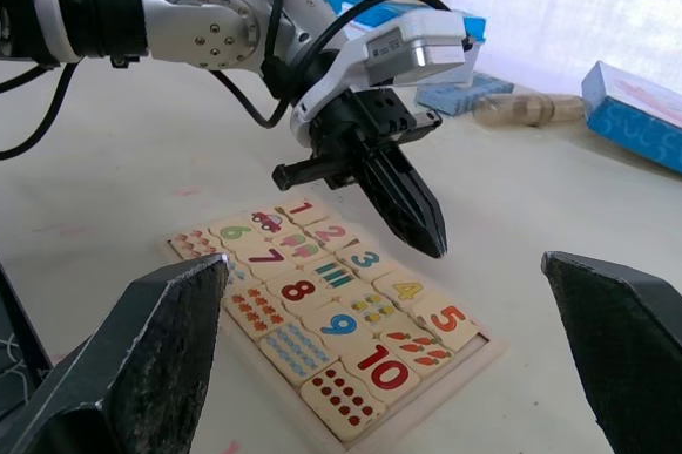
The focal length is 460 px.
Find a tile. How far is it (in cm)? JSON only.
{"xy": [337, 397], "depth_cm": 22.6}
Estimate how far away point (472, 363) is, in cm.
25.8
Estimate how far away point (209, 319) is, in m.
0.092
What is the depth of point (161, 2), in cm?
25.0
